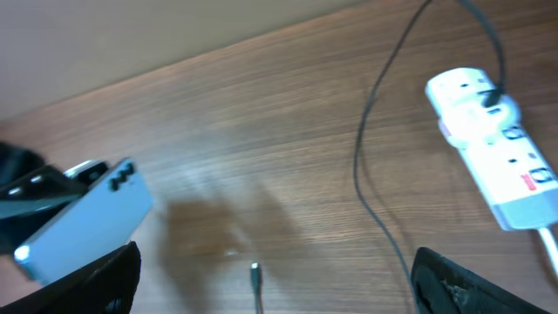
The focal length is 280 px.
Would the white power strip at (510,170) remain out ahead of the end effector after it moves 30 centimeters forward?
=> Nope
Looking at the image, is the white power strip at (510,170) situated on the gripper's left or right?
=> Right, as far as I can tell.
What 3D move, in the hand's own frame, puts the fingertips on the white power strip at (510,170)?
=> Move the gripper 26.0 centimeters to the right, 7.3 centimeters down and 20.8 centimeters forward.
